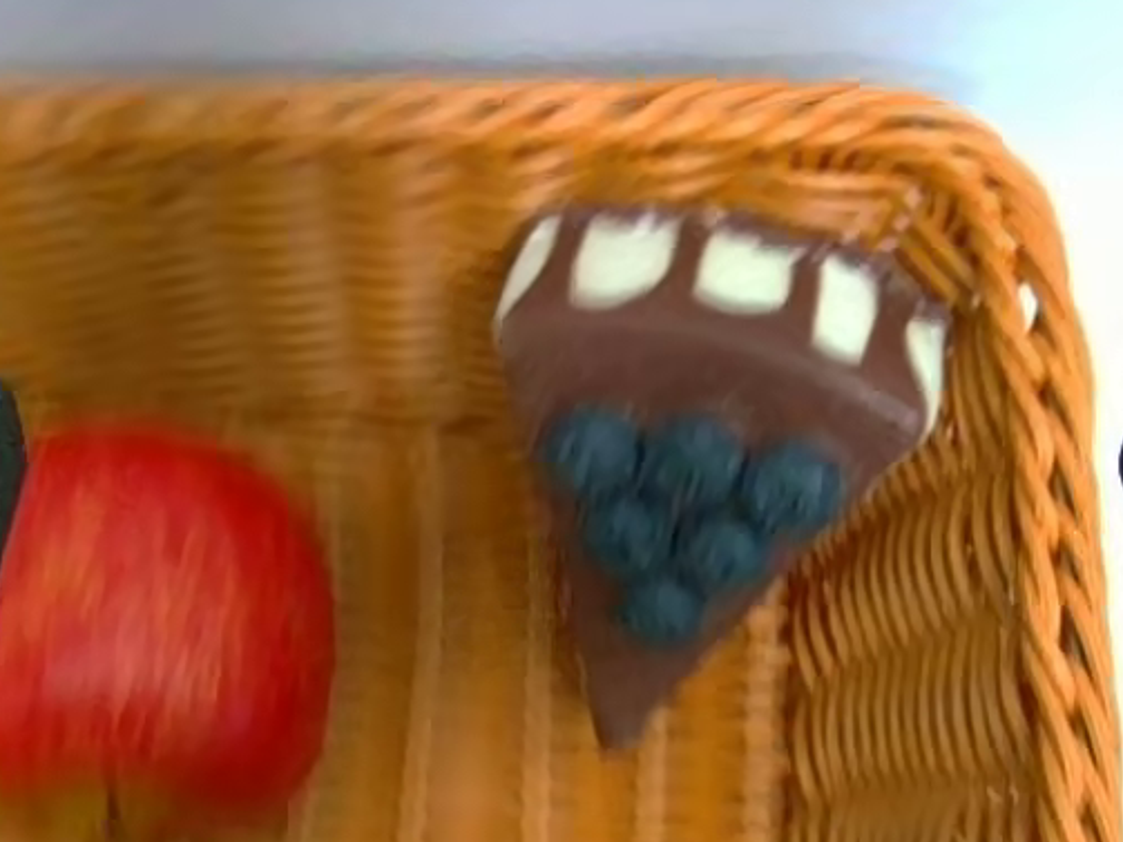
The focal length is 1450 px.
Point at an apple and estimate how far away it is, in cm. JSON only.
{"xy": [152, 624], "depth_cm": 23.1}
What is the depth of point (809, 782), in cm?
29.0
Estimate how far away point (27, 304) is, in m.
0.301
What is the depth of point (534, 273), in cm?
24.5
